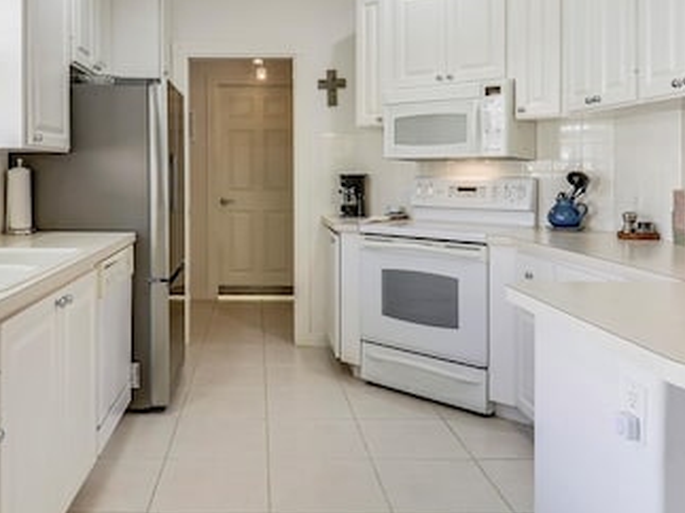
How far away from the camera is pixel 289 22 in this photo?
4236 millimetres

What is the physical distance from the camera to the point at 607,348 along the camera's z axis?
1.38 metres

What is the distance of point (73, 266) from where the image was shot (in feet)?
6.44

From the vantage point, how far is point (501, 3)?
10.8 ft

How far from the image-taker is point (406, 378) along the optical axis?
351 cm

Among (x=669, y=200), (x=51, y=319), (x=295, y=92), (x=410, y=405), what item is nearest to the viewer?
(x=51, y=319)

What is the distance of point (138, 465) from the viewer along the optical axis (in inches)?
100

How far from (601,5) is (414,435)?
81.2 inches

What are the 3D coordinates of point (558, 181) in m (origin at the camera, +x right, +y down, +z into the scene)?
(1.10, -0.41, 3.47)

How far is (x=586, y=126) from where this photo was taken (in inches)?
131

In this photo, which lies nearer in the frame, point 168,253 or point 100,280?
point 100,280

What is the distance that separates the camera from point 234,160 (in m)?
6.05

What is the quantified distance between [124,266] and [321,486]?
1.23 meters

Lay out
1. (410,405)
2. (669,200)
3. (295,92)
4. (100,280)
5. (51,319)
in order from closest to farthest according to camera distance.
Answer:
1. (51,319)
2. (100,280)
3. (669,200)
4. (410,405)
5. (295,92)

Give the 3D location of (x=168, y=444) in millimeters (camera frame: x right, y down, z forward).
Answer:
(-768, 810, 2760)

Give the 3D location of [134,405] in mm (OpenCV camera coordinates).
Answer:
(-1032, 730, 3075)

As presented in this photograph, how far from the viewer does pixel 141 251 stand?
9.65 ft

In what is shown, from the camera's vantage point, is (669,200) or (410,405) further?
(410,405)

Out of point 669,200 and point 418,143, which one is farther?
point 418,143

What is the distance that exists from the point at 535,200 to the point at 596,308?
2155 millimetres

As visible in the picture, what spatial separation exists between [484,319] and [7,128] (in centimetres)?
230

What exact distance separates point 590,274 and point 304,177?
2.26 m

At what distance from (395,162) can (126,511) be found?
8.80 feet
